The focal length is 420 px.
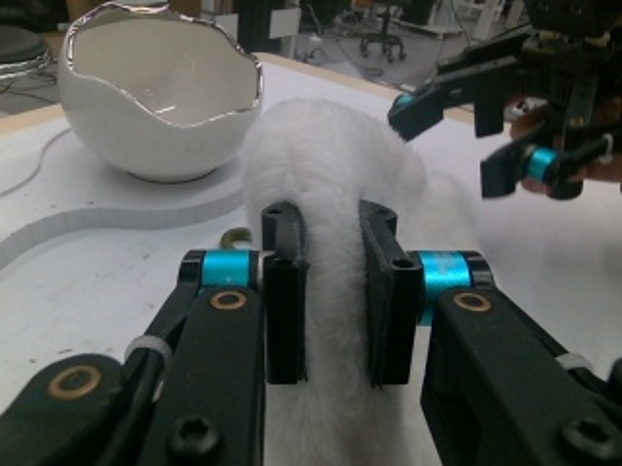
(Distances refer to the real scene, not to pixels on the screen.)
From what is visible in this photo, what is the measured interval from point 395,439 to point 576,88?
209 mm

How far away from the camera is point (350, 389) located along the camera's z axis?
95 mm

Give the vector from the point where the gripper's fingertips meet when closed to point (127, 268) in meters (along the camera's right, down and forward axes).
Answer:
(-0.113, 0.014, 0.131)

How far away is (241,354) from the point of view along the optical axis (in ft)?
0.201

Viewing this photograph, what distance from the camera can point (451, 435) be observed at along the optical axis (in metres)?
0.076

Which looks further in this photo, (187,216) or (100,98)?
(187,216)

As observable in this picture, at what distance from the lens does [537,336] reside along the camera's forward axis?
6.9cm

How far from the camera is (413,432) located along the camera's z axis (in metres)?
0.098

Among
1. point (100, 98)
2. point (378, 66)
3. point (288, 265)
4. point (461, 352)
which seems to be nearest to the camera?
point (461, 352)

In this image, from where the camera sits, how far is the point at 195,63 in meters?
0.327

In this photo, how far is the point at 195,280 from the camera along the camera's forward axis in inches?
3.55

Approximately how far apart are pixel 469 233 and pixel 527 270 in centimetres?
4.7

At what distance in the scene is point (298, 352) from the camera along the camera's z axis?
9.0 centimetres

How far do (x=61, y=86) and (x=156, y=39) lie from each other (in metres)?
0.085

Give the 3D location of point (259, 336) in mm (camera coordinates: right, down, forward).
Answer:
(-8, 16, 66)

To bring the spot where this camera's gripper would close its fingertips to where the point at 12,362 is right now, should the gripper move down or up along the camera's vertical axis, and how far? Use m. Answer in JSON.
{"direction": "down", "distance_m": 0.052}

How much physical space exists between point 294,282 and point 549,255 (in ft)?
0.990

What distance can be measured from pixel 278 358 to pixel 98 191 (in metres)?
0.242

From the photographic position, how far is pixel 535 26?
24.1 cm

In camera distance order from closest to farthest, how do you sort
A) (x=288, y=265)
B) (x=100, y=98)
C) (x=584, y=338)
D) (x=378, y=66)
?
(x=288, y=265)
(x=100, y=98)
(x=584, y=338)
(x=378, y=66)

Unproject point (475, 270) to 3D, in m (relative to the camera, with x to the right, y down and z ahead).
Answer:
(0.034, 0.008, 0.088)

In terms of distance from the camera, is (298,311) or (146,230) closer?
(298,311)

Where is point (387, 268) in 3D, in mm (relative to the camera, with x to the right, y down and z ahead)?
(15, 7, 85)

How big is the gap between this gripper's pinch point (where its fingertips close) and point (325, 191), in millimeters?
21

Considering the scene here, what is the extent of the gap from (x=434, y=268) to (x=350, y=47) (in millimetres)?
3942

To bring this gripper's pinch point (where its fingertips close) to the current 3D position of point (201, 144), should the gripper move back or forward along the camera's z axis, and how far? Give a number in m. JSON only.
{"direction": "forward", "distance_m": 0.151}

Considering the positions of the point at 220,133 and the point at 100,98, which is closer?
the point at 100,98
